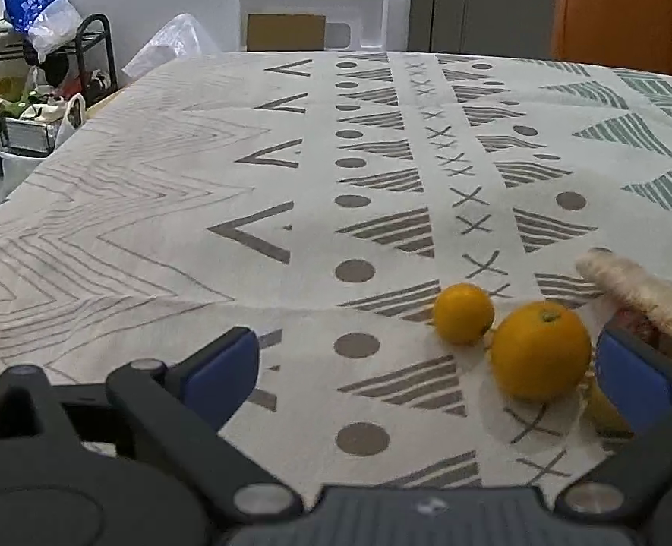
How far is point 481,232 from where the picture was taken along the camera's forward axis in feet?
0.934

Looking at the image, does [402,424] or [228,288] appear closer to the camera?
[402,424]

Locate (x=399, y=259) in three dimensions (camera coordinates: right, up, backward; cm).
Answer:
(3.1, 0.7, -27.4)

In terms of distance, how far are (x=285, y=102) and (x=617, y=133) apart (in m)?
0.254

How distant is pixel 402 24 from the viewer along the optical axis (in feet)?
5.201

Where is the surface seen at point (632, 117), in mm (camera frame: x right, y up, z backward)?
(236, 122, -394)

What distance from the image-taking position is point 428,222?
0.288 metres

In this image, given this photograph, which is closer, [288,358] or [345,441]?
[345,441]

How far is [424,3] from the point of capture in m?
1.542

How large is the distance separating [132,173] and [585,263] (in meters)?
0.269

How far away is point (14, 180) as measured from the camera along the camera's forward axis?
5.072 ft

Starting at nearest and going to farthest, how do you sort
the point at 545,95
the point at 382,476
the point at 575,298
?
the point at 382,476 < the point at 575,298 < the point at 545,95

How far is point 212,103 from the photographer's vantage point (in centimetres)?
42.5

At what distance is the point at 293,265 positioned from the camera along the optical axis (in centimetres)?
27.1

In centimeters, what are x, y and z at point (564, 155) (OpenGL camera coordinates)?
(15.1, 7.7, -34.7)

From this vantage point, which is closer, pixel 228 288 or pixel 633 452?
pixel 633 452

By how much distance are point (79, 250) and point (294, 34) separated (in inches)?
58.44

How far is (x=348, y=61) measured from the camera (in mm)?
494

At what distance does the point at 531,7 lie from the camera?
4.939ft

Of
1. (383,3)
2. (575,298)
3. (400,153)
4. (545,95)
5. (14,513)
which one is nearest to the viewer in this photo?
(14,513)

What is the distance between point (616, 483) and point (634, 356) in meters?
0.055

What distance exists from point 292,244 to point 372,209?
47 millimetres

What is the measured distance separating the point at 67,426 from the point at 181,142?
0.322 metres
